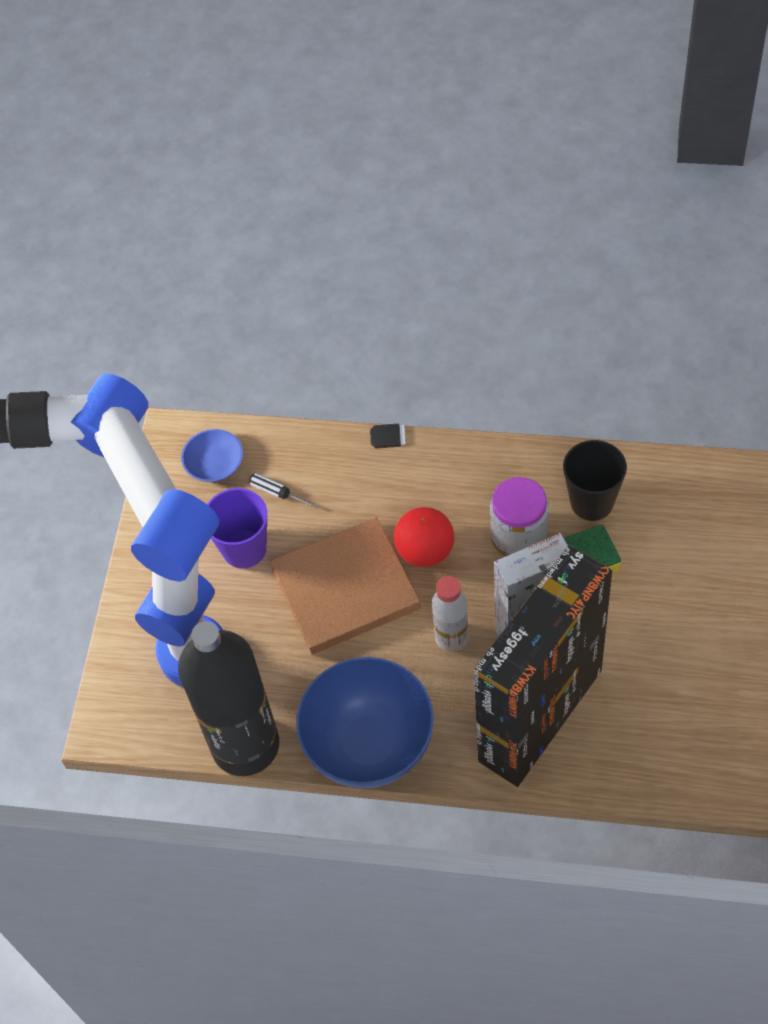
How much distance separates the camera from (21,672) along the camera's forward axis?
10.084 feet

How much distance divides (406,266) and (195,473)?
53.82 inches

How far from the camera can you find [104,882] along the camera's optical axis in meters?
1.687

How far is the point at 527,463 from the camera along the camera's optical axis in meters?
2.247

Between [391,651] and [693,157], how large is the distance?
1.874 m

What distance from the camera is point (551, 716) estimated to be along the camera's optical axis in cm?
196.5

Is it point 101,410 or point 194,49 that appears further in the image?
point 194,49

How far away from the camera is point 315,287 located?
3497 mm

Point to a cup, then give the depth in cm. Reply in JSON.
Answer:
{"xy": [240, 527], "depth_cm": 221.2}

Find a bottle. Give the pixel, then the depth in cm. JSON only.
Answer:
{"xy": [450, 615], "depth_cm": 202.3}

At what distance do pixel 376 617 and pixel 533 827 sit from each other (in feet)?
2.901

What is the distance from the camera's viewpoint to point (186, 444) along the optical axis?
2276mm

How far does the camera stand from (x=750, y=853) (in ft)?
9.187

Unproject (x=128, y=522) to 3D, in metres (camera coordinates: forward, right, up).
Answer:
(2.242, -0.351, -0.014)

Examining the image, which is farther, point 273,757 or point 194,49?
point 194,49

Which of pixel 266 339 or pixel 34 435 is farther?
pixel 266 339

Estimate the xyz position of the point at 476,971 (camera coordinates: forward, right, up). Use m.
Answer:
(1.797, 0.102, -0.506)

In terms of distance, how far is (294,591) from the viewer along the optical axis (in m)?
2.145

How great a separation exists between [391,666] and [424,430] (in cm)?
39.9
